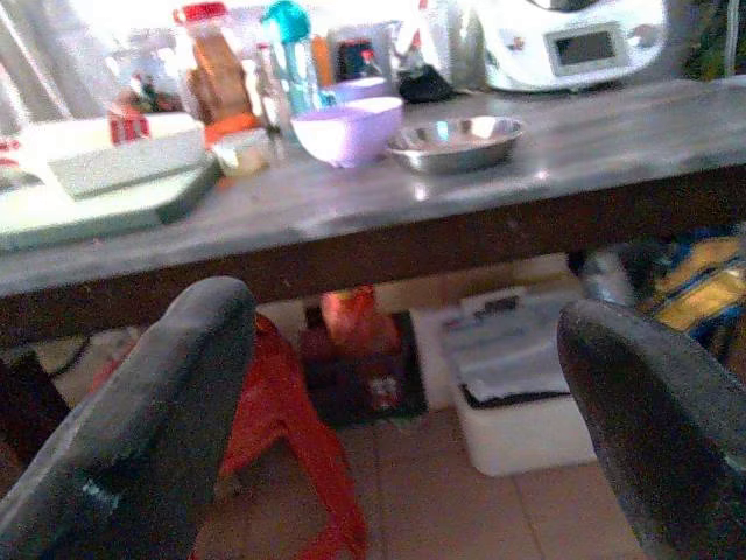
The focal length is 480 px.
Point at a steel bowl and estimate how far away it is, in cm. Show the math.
Pixel: (487, 145)
Edges: (390, 153), (516, 138)
Size in pixels = √((516 - 390)² + (153 - 138)²) = 127 px
Actual size ≈ 12.9 cm
Distance = focal length × actual size / size in pixels = 480 × 12.9 / 127 = 48.8 cm
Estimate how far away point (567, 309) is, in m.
0.102
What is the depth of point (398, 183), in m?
0.489
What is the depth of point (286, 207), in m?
0.487
